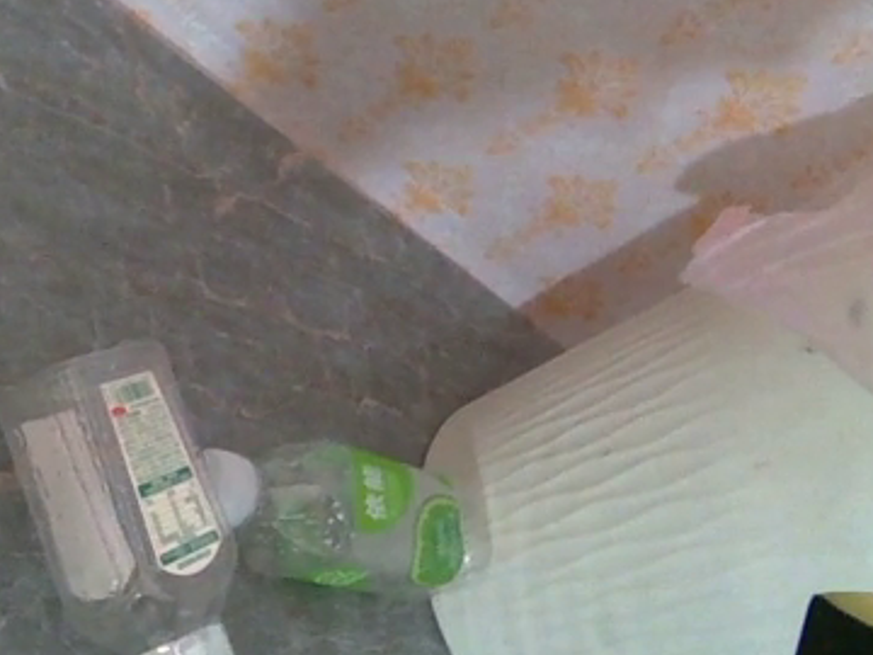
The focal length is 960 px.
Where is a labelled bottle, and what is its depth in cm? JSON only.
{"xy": [137, 539], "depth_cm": 34.1}
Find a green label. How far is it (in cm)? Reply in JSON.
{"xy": [437, 532], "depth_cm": 45.5}
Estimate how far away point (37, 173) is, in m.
0.453
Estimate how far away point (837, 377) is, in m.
0.370
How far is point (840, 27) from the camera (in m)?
0.510
